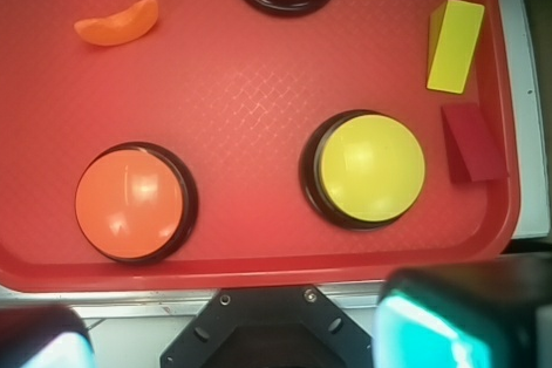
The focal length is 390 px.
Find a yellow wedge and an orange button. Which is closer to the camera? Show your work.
Yellow wedge: at (455, 46), depth ≈ 28.4 cm
Orange button: at (130, 203), depth ≈ 24.6 cm
Depths: 24.6 < 28.4
Answer: orange button
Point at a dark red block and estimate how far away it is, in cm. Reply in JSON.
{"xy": [472, 144], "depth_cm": 28.2}
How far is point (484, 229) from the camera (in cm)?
28.6
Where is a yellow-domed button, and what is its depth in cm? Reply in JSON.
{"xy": [367, 169], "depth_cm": 25.0}
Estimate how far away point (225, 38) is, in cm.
29.2
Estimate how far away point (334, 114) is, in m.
0.29
